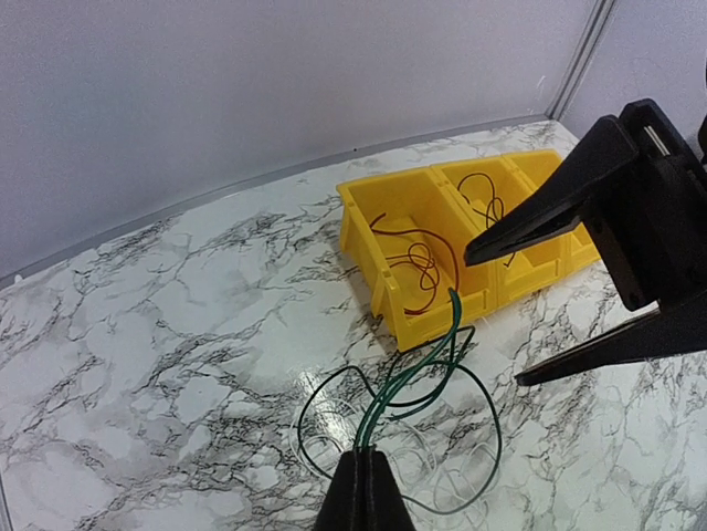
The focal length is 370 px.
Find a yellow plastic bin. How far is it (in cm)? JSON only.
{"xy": [413, 199], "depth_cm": 44.6}
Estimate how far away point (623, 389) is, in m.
0.369
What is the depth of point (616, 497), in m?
0.293
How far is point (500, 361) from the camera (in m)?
0.379
